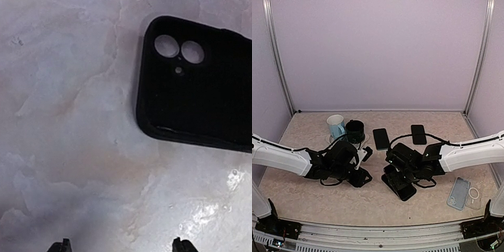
Depth to the black phone case seen at 206,92, please.
(a) 16.9 centimetres (b) 25.7 centimetres
-> a
how about pixel 85,196, is it farther than 26 centimetres from the camera
(a) Yes (b) No
-> b
between pixel 35,22 and pixel 22,195 which is further from camera
(a) pixel 35,22 (b) pixel 22,195
-> a
Along the viewing direction, how far away is pixel 30,26?
(a) 27.4 centimetres (b) 8.9 centimetres (c) 15.6 centimetres
-> c
Camera-to-pixel 100,132 range?
(a) 32.5 centimetres (b) 15.2 centimetres
-> b
